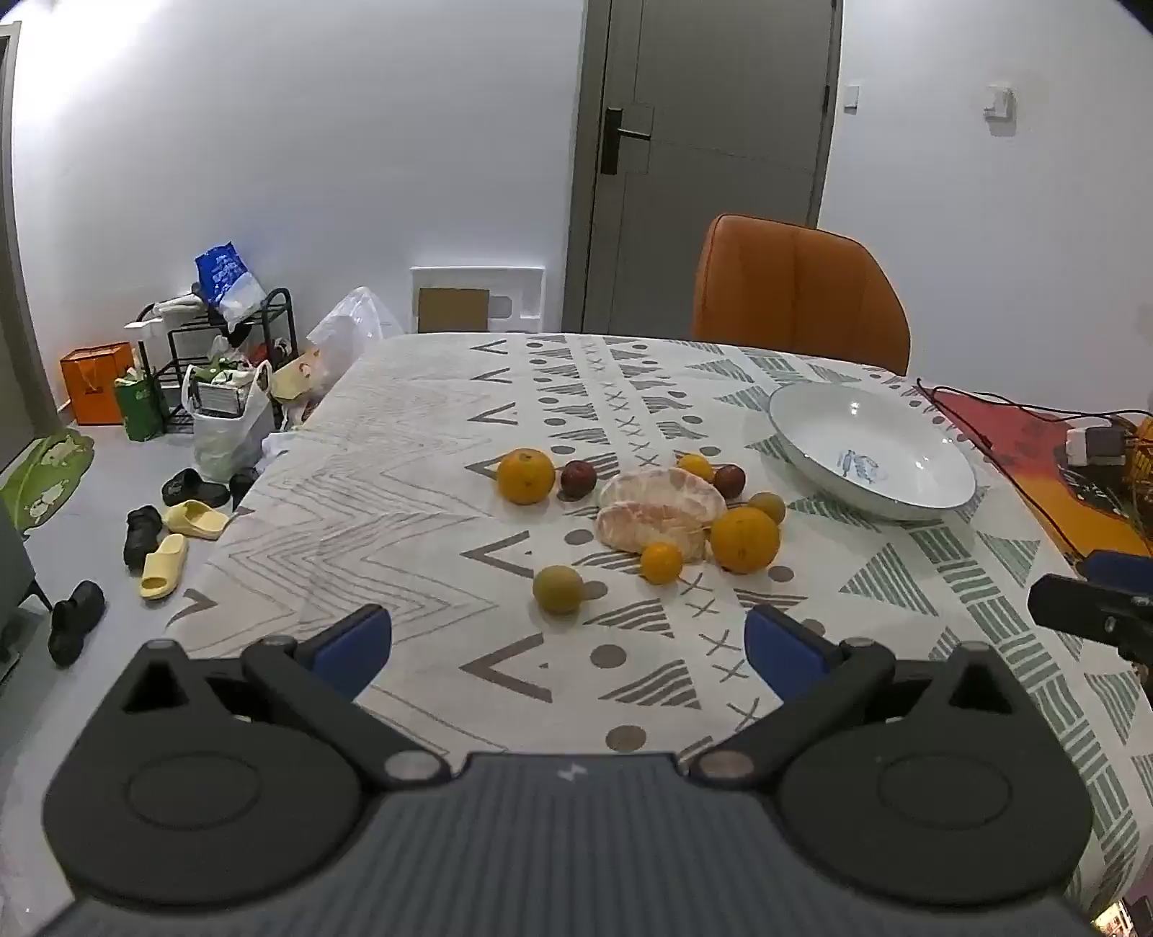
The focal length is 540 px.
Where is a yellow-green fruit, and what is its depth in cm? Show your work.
Position in the image: (557, 589)
Endpoints: (532, 590), (583, 590)
Size in pixels = 583 − 532 = 51 px
Actual size ≈ 2.7 cm
Depth = focal length × actual size ÷ size in pixels = 540 × 2.7 ÷ 51 = 28.6 cm
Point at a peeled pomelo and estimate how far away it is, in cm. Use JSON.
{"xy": [660, 512], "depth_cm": 33.9}
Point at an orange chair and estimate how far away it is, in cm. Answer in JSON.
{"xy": [797, 292], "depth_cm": 88.4}
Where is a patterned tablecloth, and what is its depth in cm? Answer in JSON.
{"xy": [404, 505], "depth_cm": 34.8}
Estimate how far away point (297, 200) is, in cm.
150.0
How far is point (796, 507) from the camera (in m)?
0.377
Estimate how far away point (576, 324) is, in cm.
184.9
